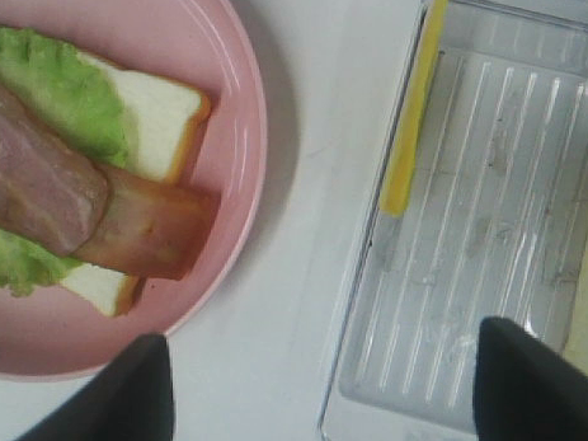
Q: Estimate depth: the spot at (514, 393). (in inches) No need to be exact.
A: 4 inches.
Q: I'd like the distance from the camera to the spot at (139, 392). (in inches) No need to be exact.
A: 4 inches.
Q: How much distance lies between the spot at (23, 295) and the spot at (327, 270), point to point? (in inches) No need to be exact.
A: 5 inches.
Q: distance from camera to the spot at (37, 235)? (in inches) No need to be exact.
A: 11 inches.
Q: What's the distance from my viewpoint to the spot at (327, 270)? (in inches) No need to be exact.
A: 12 inches.
Q: Depth to the spot at (583, 12), please. (in inches) No need to be exact.
A: 10 inches.
